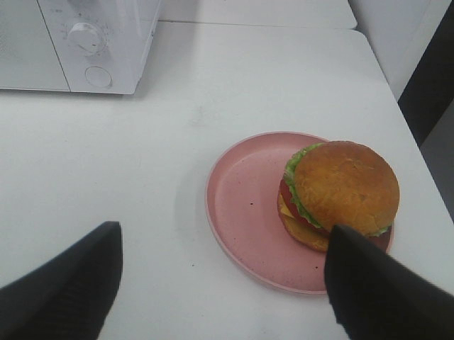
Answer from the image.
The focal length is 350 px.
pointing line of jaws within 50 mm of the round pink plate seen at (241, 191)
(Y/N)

N.

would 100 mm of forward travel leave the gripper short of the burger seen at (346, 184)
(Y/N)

Y.

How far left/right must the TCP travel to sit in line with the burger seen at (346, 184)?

112 mm to the right.

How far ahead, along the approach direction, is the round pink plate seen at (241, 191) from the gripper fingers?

Roughly 279 mm.

